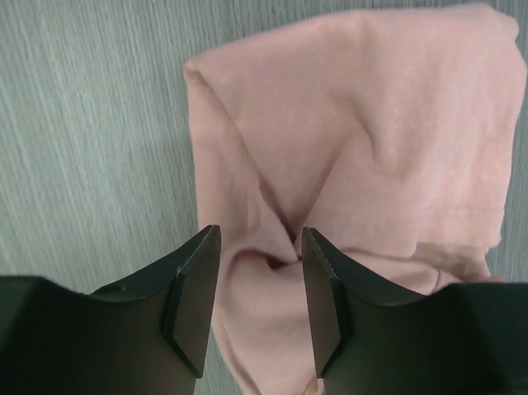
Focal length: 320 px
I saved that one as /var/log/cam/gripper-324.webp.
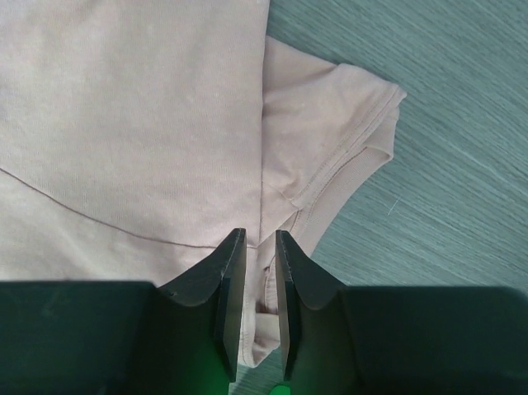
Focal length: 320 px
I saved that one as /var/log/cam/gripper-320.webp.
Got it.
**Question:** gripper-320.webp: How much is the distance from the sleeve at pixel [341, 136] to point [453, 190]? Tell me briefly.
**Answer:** About 9.7cm.

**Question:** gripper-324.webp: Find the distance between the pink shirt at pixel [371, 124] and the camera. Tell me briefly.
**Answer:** 17.2cm from the camera.

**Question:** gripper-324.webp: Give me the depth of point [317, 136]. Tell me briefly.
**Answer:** I'd say 19.1cm.

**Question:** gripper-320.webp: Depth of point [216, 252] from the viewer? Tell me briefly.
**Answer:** Estimated at 11.0cm.

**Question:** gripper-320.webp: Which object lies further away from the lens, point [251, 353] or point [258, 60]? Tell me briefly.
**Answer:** Point [251, 353] is further.

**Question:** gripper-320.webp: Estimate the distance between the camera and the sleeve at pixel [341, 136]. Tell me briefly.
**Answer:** Depth: 21.4cm.

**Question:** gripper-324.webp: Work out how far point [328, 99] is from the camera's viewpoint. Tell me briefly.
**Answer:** Its depth is about 18.5cm.

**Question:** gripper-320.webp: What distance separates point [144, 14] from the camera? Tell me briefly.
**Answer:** That's 18.1cm.

